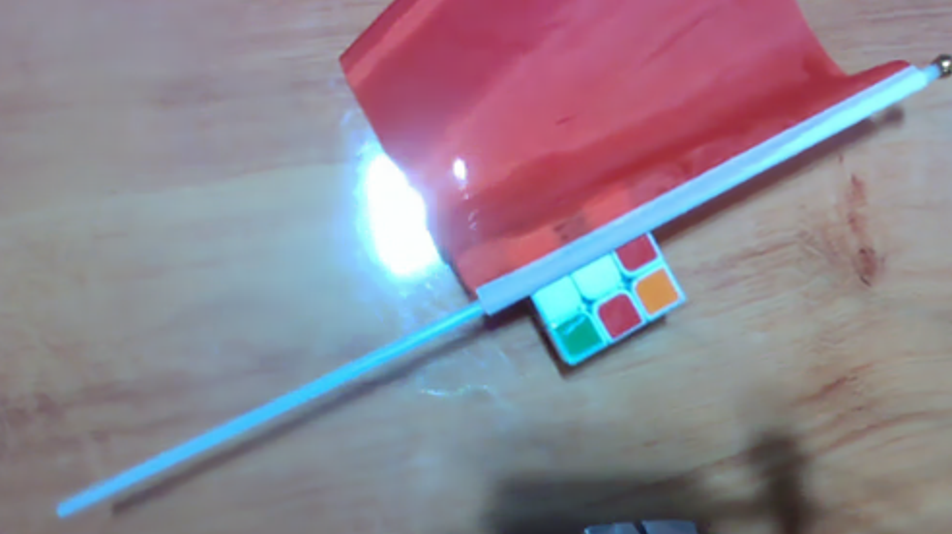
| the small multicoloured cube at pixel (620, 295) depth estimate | 0.35 metres |
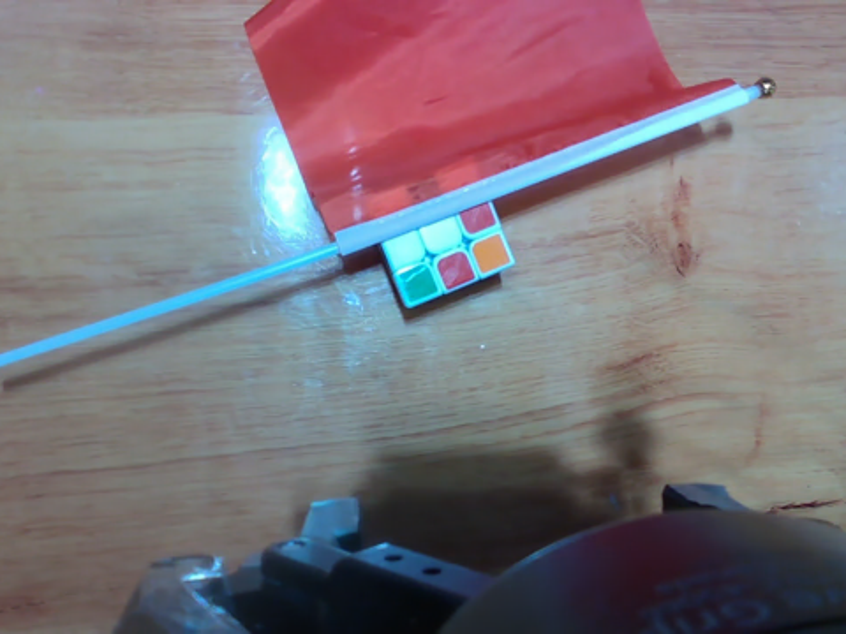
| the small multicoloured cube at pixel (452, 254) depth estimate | 0.37 metres |
